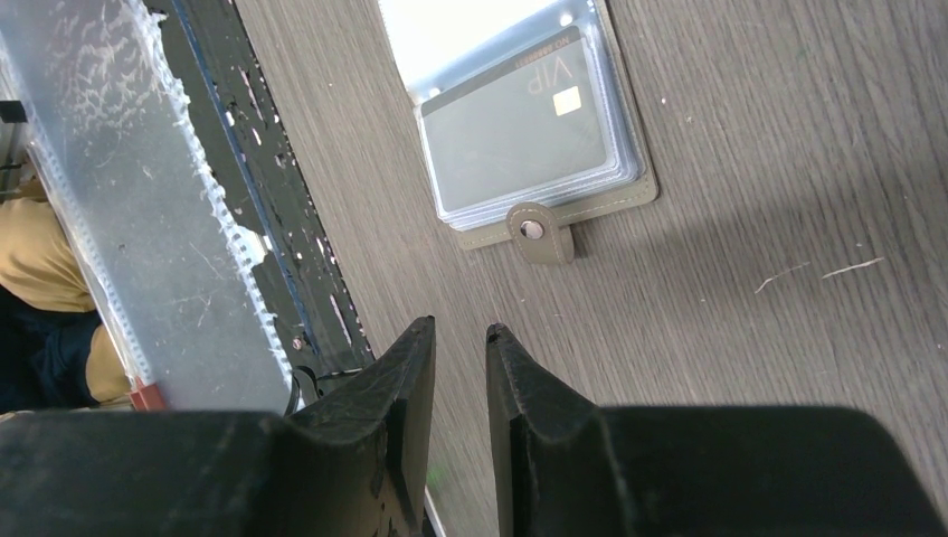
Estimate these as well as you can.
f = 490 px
Input: Compute the distance along the gripper's forward axis from the finger tips to the grey credit card. I need it in mm.
Output: approximately 97 mm
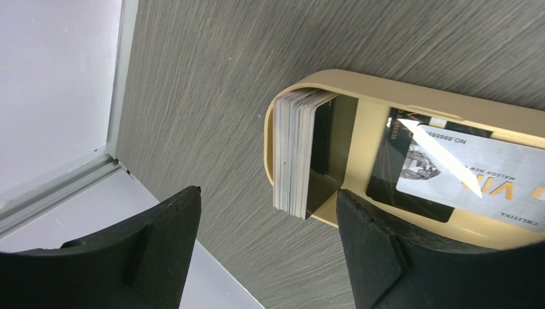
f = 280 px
Input: Compute the distance along the gripper's forward axis from the finger tips to the white VIP card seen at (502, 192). I need it in mm.
Output: approximately 8 mm
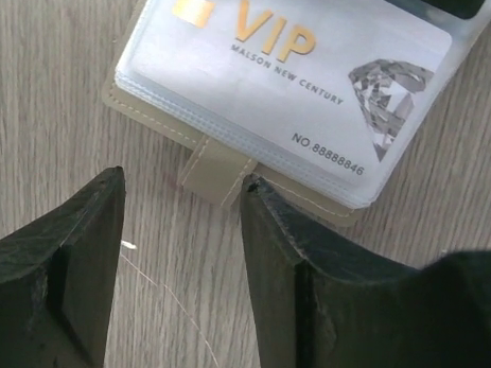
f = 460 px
Input: Compute the distance along the gripper's forward axis from the finger tips to the white VIP card. I need it in mm.
Output: approximately 26 mm
